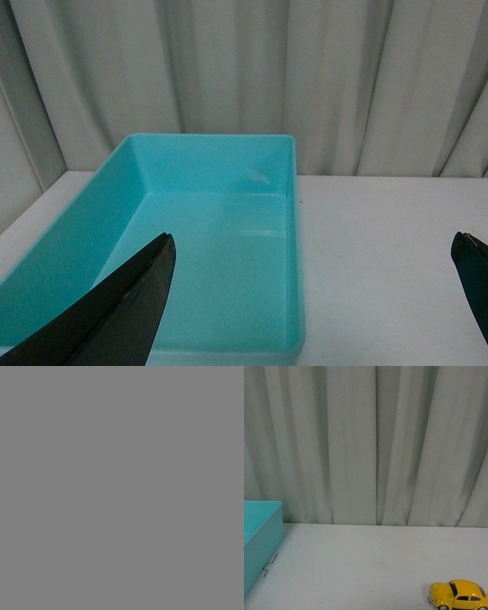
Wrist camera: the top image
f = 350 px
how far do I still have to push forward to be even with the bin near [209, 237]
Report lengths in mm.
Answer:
271 mm
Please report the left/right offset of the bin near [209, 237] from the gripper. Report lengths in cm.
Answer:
left 9.8 cm
